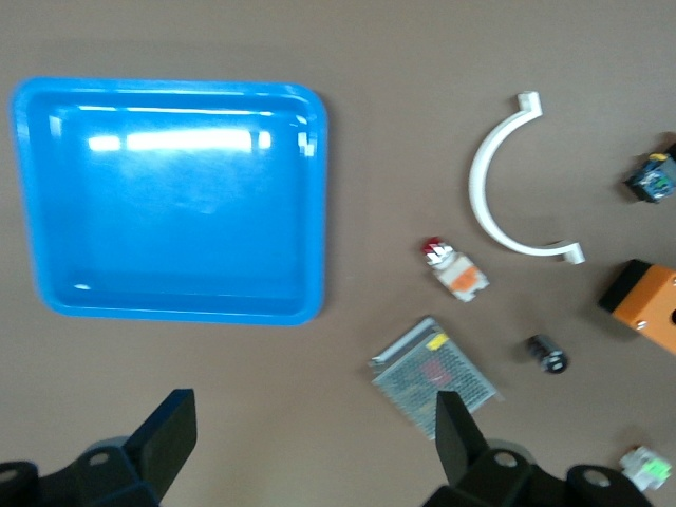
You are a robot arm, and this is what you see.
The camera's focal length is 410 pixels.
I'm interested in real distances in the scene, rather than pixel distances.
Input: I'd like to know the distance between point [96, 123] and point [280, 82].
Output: In the real scene, point [96, 123] and point [280, 82] are separated by 21 cm, point to point.
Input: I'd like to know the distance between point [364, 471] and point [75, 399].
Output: In the real scene, point [364, 471] and point [75, 399] are separated by 40 cm, point to point.
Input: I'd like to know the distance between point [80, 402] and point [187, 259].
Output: In the real scene, point [80, 402] and point [187, 259] are separated by 26 cm, point to point.
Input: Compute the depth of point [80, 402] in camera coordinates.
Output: The z-distance from the camera to point [80, 402] is 54 cm.
